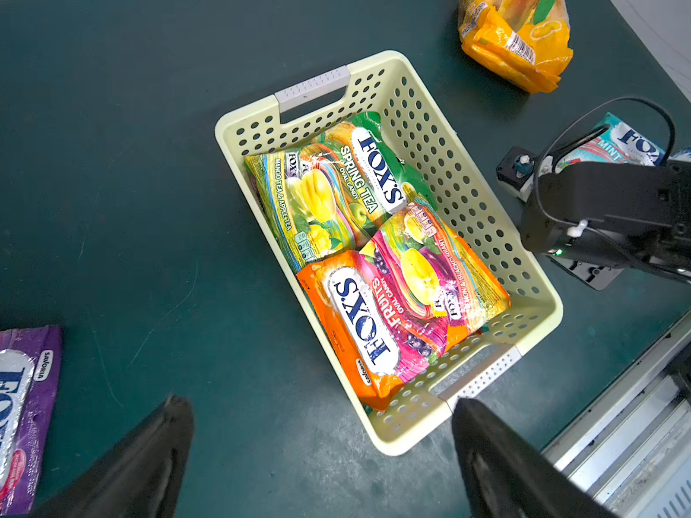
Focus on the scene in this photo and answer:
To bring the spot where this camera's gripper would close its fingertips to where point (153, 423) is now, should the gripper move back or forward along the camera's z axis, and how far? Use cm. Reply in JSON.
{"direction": "back", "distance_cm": 1.7}

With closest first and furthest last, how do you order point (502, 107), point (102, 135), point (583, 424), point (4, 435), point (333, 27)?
1. point (4, 435)
2. point (102, 135)
3. point (583, 424)
4. point (333, 27)
5. point (502, 107)

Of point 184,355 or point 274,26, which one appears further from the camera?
point 274,26

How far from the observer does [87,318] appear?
0.257m

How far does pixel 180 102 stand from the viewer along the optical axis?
0.316m

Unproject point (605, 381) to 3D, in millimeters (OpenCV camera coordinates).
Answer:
(305, 135, 372)

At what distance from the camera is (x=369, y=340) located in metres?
0.257

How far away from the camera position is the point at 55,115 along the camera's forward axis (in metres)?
0.282

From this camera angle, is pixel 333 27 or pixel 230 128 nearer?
pixel 230 128

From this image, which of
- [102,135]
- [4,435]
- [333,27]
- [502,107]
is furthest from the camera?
[502,107]

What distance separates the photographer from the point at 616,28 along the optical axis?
516mm

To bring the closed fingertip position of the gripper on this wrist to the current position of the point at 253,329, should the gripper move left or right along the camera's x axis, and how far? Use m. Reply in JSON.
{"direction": "left", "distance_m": 0.086}

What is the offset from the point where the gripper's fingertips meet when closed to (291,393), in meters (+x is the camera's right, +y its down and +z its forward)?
(-0.047, 0.076, 0.191)

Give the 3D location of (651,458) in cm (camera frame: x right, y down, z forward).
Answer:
(34.2, 21.0, 36.1)

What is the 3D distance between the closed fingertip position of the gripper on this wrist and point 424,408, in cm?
17.3

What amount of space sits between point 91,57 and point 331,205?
320 millimetres

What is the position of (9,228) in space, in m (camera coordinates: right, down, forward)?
(-0.325, -0.028, 0.254)

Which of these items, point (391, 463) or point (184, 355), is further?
point (391, 463)

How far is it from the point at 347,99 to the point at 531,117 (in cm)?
28.8

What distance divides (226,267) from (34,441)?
20.0 cm

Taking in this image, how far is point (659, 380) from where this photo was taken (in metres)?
0.389

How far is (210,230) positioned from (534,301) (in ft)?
1.084

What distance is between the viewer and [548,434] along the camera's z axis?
1.120ft

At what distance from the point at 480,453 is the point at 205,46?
17.30 inches

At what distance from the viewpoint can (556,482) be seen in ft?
0.218

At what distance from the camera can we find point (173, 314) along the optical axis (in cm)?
27.5

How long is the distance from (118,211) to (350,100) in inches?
10.56
